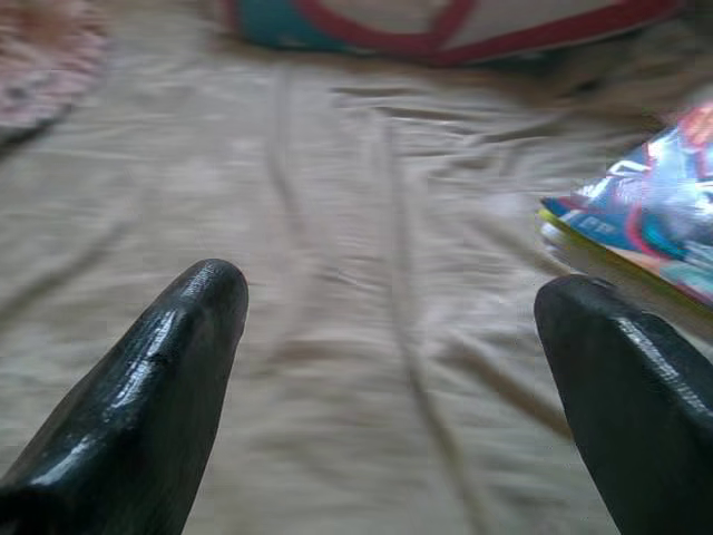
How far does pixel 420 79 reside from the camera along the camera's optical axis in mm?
827

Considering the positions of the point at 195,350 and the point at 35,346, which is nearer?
the point at 195,350

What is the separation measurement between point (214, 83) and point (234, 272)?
807mm

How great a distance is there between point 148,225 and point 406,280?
11.47 inches

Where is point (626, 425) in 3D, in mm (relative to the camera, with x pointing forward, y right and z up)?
(69, 42, -25)

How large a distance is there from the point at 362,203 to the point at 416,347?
0.222 meters

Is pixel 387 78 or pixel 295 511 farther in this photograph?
pixel 387 78

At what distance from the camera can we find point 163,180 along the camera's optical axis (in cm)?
56.5

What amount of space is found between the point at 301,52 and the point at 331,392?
0.775 meters

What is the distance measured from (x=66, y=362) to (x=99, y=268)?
115 millimetres

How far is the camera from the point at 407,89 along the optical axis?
795mm

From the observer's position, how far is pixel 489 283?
44.1 cm

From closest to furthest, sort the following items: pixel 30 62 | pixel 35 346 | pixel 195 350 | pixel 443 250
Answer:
1. pixel 195 350
2. pixel 35 346
3. pixel 443 250
4. pixel 30 62

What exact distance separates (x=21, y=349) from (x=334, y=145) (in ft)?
1.438

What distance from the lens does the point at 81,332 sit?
0.387m

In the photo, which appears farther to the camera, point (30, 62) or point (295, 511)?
point (30, 62)

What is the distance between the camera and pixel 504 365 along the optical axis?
1.190ft

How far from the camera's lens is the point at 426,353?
37.2 cm

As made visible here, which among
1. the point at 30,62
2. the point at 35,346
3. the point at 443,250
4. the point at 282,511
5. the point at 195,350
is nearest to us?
the point at 195,350

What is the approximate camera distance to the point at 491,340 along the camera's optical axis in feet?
1.251

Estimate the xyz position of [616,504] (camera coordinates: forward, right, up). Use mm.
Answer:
(71, 42, -39)

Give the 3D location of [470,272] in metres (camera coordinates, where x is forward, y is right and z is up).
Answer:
(0.455, 0.118, -0.008)

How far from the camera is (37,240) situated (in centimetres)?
47.3
